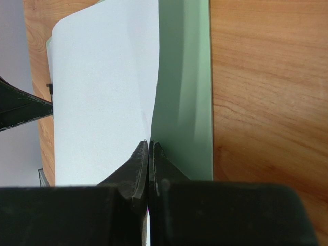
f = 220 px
> Find the distance between the spot at pixel x=199, y=178 and the camera.
1) 13cm
2) 7cm
1
> Find the distance between the green board at x=184, y=102 and the camera.
1) 2cm
2) 7cm
3) 4cm
4) 13cm
4
> Find the distance between the spot at pixel x=151, y=185 and the camera.
1) 13cm
2) 8cm
2
> Find the distance between the spot at pixel x=24, y=77 and the camera.
1) 92cm
2) 52cm
3) 161cm
4) 30cm
2
